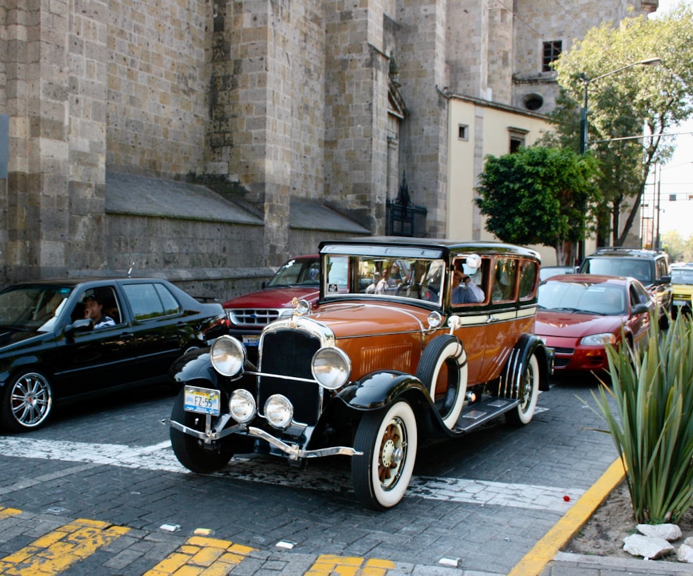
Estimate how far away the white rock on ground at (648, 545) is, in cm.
414.8
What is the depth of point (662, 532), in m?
4.33
